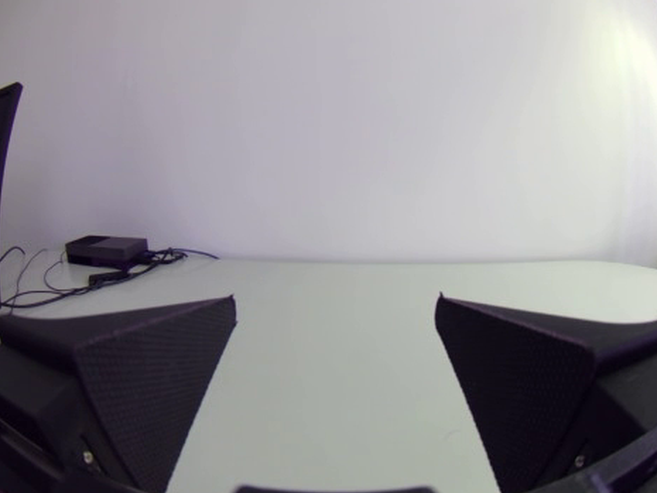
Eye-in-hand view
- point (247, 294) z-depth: 23.7 inches
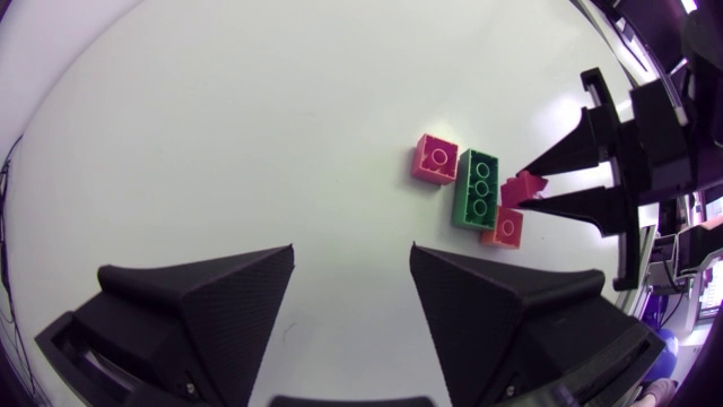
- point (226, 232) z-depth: 7.2 inches
